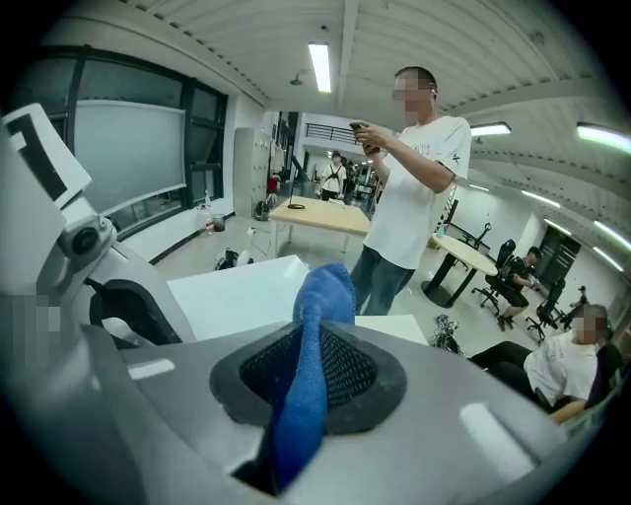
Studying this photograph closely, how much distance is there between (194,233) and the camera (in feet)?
6.88

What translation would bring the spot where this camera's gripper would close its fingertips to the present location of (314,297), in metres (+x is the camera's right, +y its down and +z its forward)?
(0.006, -0.013, 0.006)

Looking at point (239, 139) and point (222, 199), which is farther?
point (222, 199)

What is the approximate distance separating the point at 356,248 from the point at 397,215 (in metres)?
1.95

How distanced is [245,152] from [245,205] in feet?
3.46

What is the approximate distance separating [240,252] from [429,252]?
384.5cm

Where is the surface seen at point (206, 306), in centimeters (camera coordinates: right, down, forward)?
(-13.2, 7.2, 15.0)

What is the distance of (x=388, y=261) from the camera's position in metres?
0.70

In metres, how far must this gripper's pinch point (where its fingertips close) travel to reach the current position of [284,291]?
0.10

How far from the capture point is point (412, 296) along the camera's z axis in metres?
1.67

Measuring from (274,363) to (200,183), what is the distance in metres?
3.29

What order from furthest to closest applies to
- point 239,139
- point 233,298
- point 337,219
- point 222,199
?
point 222,199 → point 239,139 → point 337,219 → point 233,298

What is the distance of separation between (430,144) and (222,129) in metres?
3.37

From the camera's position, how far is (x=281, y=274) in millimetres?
226

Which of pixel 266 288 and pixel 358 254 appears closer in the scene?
pixel 266 288

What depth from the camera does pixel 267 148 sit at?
9.223 ft

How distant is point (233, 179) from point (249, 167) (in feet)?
1.51

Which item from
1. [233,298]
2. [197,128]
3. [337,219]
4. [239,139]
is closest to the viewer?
[233,298]

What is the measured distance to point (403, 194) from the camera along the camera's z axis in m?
0.60

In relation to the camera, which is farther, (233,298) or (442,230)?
(442,230)

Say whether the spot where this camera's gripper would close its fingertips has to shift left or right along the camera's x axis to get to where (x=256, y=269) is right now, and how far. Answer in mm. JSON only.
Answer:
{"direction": "left", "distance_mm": 85}

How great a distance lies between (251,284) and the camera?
0.643 ft

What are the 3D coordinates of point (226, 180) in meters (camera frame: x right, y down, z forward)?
(-1.834, -1.370, 2.655)

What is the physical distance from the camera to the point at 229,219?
2.79 meters

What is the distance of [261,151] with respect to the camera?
8.599ft

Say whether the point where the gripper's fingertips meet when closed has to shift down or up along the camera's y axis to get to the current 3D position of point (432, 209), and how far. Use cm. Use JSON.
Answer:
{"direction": "up", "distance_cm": 22.2}

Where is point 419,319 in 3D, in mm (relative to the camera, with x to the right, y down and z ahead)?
(1166, 804, 1355)
